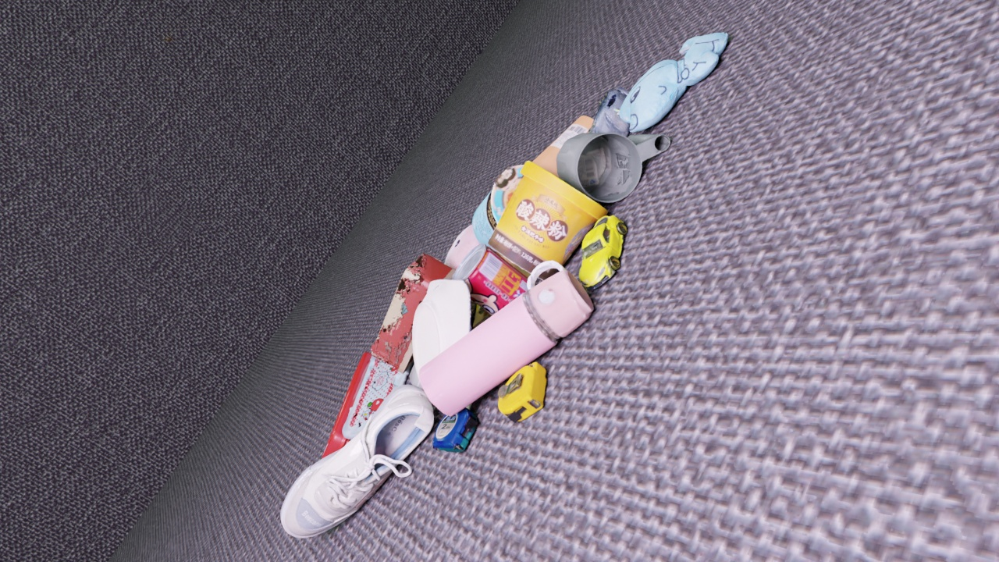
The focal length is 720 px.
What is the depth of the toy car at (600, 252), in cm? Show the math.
Opposite edges: (609, 215), (594, 288)
Actual size ≈ 8.4 cm
Apparent size = sqrt((609 - 594)^2 + (288 - 215)^2) = 75 px
Distance = focal length * actual size / apparent size = 720 * 8.4 / 75 = 80.6 cm
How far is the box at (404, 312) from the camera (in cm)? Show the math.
Opposite edges: (433, 257), (385, 361)
Actual size ≈ 17.3 cm
Apparent size = sqrt((433 - 385)^2 + (361 - 257)^2) = 115 px
Distance = focal length * actual size / apparent size = 720 * 17.3 / 115 = 108.3 cm
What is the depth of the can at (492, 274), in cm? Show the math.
Opposite edges: (467, 255), (517, 297)
Actual size ≈ 8.3 cm
Apparent size = sqrt((517 - 467)^2 + (297 - 255)^2) = 65 px
Distance = focal length * actual size / apparent size = 720 * 8.3 / 65 = 91.9 cm
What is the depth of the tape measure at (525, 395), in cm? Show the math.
Opposite edges: (523, 366), (523, 420)
Actual size ≈ 5.5 cm
Apparent size = 420 - 366 = 54 px
Distance = focal length * actual size / apparent size = 720 * 5.5 / 54 = 73.3 cm
